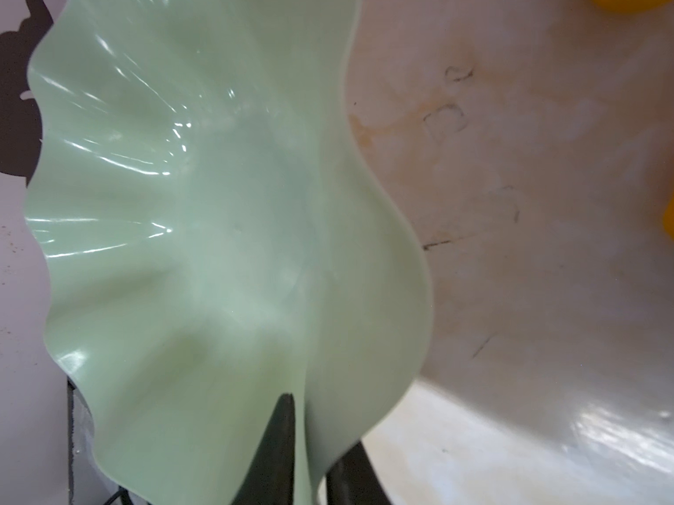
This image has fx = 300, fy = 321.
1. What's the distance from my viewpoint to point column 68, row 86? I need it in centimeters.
Approximately 14.4 centimeters
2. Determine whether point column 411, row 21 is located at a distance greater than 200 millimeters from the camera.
Nope
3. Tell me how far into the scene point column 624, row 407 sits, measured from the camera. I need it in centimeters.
Approximately 10.0 centimeters
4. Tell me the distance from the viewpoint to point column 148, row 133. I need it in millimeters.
Approximately 168 millimeters
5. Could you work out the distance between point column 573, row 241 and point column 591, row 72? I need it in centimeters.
Approximately 4.6 centimeters
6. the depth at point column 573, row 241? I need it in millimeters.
Approximately 100 millimeters
